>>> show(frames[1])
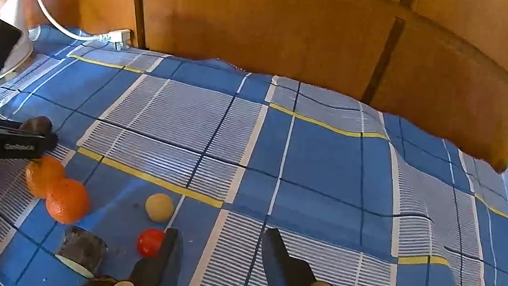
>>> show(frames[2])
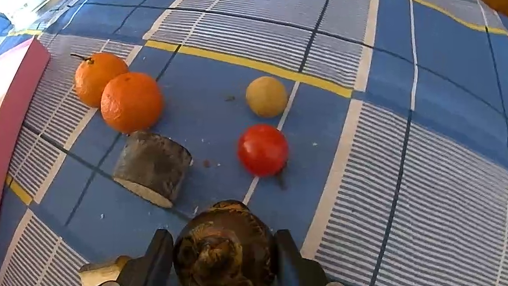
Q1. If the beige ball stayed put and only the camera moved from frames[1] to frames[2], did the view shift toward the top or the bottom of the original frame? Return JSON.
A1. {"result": "the bottom"}

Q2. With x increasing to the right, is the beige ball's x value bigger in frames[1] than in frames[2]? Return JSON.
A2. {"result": "no"}

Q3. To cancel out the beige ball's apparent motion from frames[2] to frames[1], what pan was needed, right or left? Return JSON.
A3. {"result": "left"}

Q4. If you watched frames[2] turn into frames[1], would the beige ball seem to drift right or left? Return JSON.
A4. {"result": "left"}

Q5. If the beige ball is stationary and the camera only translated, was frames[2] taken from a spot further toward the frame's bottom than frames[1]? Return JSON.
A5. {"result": "yes"}

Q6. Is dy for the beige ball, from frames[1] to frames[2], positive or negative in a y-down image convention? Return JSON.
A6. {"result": "negative"}

